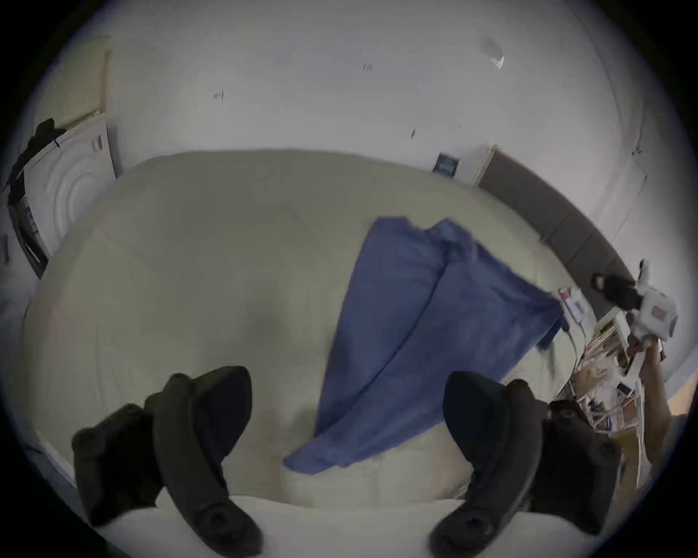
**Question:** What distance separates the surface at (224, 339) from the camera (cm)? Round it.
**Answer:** 21 cm

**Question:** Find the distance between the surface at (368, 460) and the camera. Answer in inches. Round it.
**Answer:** 6 in

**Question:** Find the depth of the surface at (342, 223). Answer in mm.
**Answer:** 423 mm

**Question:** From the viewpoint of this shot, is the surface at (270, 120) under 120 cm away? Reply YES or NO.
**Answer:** YES

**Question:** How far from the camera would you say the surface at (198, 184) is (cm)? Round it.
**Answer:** 44 cm

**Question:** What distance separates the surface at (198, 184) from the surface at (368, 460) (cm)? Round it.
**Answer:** 70 cm

